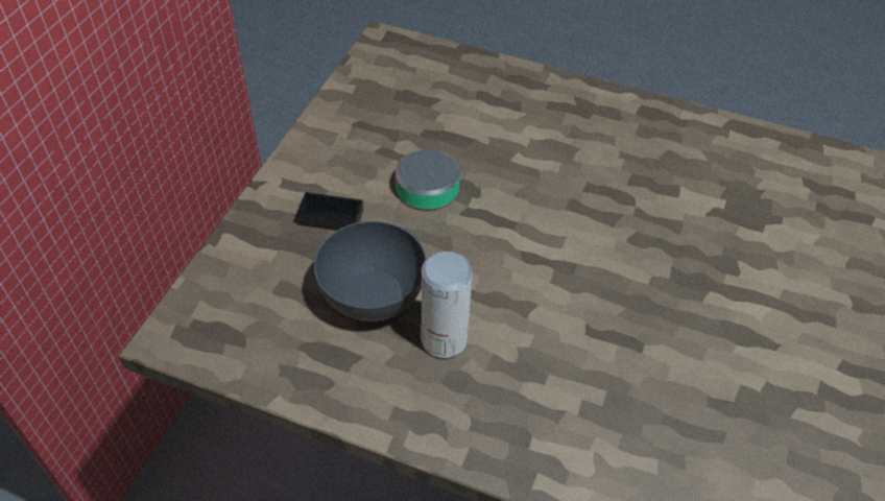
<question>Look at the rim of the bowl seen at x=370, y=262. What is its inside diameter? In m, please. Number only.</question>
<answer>0.126</answer>
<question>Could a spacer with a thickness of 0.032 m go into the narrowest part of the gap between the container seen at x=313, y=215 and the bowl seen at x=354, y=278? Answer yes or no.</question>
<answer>Yes</answer>
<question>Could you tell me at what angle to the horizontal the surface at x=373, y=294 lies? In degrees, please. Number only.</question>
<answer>0</answer>
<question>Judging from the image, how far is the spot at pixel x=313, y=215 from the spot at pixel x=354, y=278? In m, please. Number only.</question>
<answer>0.107</answer>
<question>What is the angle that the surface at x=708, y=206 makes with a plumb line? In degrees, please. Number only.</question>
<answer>90</answer>
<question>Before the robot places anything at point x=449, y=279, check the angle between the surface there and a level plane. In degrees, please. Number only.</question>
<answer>0</answer>
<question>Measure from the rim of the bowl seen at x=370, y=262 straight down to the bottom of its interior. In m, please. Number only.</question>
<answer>0.059</answer>
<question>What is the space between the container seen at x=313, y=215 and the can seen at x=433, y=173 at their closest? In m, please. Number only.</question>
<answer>0.050</answer>
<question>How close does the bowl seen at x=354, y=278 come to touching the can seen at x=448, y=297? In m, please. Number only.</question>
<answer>0.016</answer>
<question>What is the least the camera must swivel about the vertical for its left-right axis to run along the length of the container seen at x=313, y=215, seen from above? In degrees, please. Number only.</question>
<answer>10</answer>
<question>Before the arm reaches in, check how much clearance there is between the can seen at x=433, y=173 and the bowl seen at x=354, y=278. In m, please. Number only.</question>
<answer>0.088</answer>
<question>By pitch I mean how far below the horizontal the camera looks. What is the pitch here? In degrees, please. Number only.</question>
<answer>50</answer>
